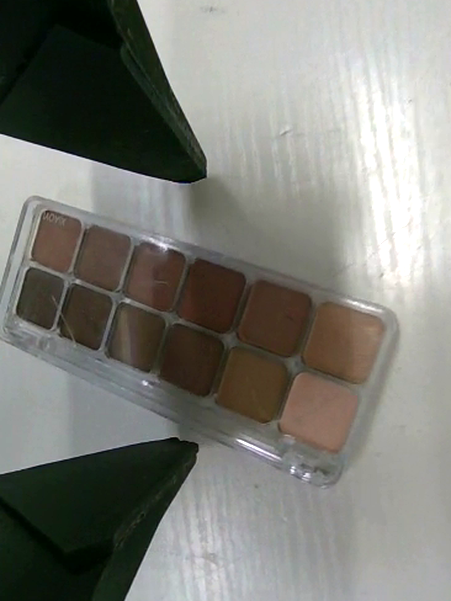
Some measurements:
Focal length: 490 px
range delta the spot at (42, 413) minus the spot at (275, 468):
1.3 in
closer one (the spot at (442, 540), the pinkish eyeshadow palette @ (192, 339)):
the spot at (442, 540)
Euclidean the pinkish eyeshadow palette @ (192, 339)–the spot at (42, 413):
2.7 in
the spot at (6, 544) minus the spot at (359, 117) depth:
-2.4 in
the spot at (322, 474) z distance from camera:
5.4 in
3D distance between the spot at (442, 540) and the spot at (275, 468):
1.9 in
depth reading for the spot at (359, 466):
5.2 in
